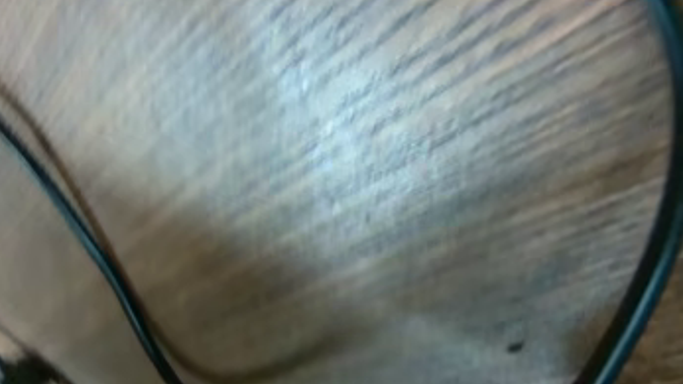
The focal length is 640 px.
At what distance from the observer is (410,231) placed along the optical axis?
4.28 inches

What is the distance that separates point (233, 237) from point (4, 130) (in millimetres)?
81

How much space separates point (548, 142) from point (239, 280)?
0.07 m

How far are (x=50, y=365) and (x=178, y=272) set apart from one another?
3.61 inches

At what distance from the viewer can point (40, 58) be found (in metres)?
0.15

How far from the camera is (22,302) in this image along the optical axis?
20.1 centimetres

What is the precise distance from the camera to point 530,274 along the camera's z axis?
9.9 centimetres

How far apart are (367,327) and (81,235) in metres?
0.09

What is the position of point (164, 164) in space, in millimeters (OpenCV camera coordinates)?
(-38, -6, 138)

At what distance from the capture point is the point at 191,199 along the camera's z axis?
137 millimetres

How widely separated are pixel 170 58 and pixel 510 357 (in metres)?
0.08

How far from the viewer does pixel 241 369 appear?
0.15 m

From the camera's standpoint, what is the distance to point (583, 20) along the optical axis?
8.3 cm

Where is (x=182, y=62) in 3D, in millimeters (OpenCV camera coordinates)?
(-31, -25, 125)

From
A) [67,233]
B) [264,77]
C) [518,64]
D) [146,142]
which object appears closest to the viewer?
[518,64]

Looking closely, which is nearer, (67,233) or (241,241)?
(241,241)

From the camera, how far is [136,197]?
0.15 m

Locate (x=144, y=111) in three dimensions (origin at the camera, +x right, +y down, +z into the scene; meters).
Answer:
(-0.042, -0.017, 0.135)

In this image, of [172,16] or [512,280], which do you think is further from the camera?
[172,16]

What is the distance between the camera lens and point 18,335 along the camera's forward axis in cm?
21.3

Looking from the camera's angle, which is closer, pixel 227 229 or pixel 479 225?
pixel 479 225

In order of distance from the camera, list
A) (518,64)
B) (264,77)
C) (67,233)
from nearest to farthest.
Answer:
(518,64)
(264,77)
(67,233)

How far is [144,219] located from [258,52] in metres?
0.06
